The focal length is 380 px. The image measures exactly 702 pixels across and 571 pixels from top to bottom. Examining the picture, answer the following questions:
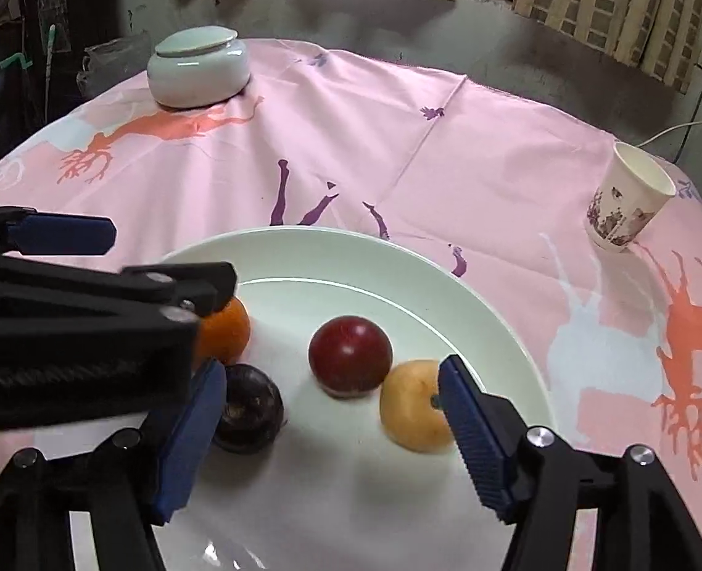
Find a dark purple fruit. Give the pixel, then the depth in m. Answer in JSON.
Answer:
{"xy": [250, 408], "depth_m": 0.161}

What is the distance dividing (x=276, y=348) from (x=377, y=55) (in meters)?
1.00

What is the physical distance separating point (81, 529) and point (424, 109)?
19.25 inches

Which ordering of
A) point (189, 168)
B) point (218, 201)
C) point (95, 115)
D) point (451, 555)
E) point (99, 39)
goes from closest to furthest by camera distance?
point (451, 555), point (218, 201), point (189, 168), point (95, 115), point (99, 39)

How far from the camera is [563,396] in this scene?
0.20 meters

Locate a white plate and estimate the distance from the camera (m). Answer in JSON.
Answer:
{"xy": [340, 541], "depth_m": 0.145}

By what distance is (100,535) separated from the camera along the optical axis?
0.04m

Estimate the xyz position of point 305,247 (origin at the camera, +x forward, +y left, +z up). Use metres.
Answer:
(0.224, 0.027, 0.022)

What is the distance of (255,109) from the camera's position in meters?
0.39

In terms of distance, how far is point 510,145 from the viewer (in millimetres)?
383

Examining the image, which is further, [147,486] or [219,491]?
[219,491]

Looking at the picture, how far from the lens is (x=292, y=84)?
0.44 meters

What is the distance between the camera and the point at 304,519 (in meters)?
0.15

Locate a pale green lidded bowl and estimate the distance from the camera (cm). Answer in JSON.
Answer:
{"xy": [199, 69], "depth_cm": 36.6}

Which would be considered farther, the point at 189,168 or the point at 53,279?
the point at 189,168

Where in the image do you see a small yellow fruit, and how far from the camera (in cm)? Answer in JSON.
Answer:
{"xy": [414, 405], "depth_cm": 16.3}

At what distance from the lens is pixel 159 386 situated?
69 mm

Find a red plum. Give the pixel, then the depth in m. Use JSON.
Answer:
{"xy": [350, 356], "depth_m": 0.168}

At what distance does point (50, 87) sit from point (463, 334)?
5.961ft

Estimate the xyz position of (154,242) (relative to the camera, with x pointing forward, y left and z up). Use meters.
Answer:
(0.253, 0.145, 0.030)

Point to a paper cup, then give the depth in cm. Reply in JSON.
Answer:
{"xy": [627, 205], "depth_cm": 25.3}

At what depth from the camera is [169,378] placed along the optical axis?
0.07 m

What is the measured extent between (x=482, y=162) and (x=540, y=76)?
704mm
